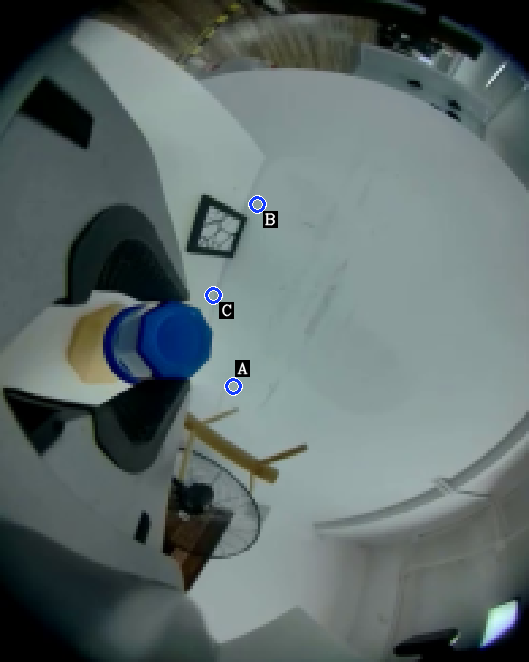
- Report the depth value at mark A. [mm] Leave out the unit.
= 576
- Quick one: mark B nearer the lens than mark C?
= Yes
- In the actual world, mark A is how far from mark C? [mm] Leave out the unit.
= 332
